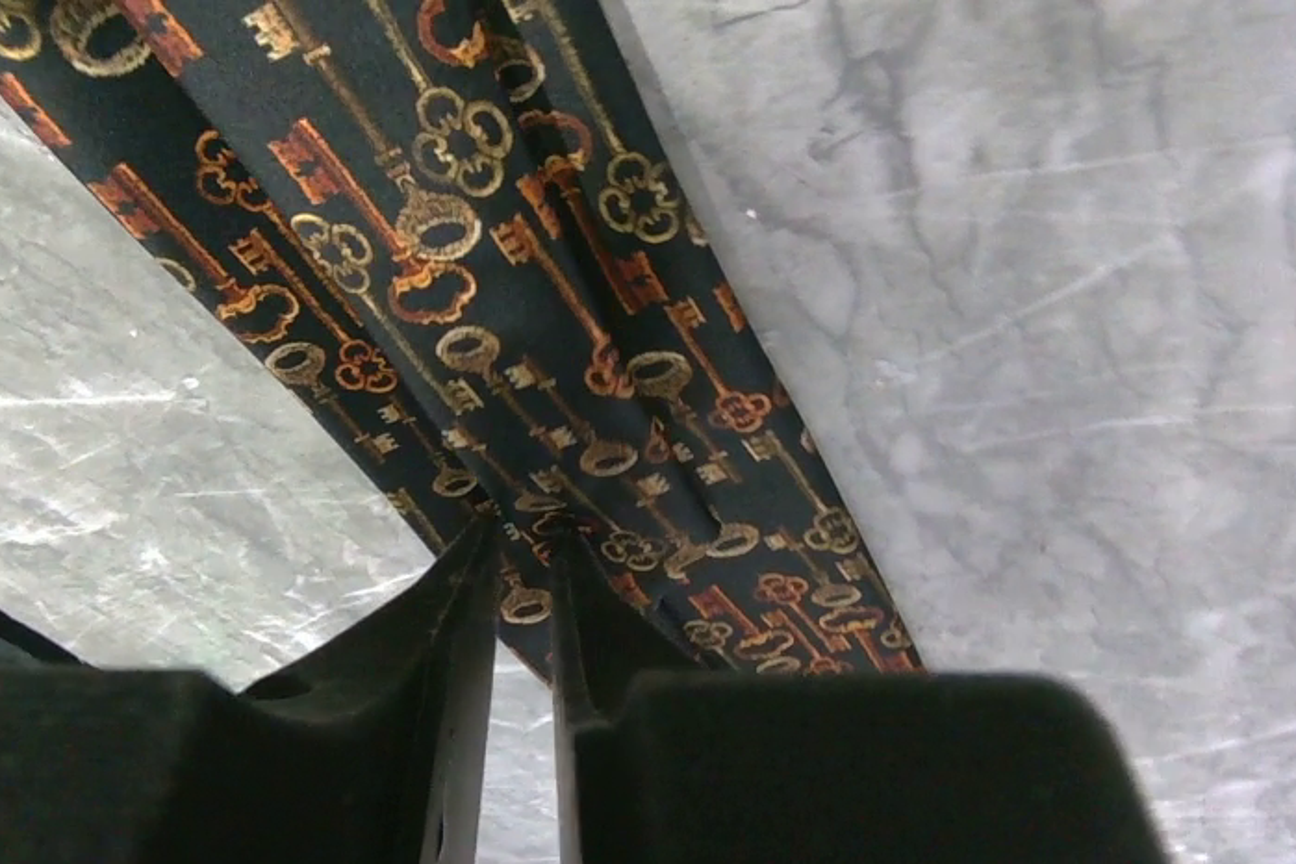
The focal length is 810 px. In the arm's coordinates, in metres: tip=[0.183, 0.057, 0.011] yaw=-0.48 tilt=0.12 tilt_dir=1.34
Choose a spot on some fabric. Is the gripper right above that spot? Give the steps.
Fabric: at (377, 165)
Spot straight below the gripper: (521, 542)
Gap right in the image ≈ -0.015 m
Gap up in the image ≈ 0.074 m
Image right, in the arm's axes = (cos(yaw), sin(yaw)) = (cos(-0.48), sin(-0.48)) = (0.887, -0.462)
Image up, in the arm's axes = (-sin(yaw), cos(yaw)) = (0.462, 0.887)
Move = gap right · image right + gap up · image up = -0.015 · (0.887, -0.462) + 0.074 · (0.462, 0.887) = (0.021, 0.073) m
Target = tip + move = (0.183, 0.057) + (0.021, 0.073) = (0.204, 0.130) m
Distance to move = √(0.021² + 0.073²) = 0.076 m
Lined up (within 0.02 m)? 0.076 ≥ 0.02, so no
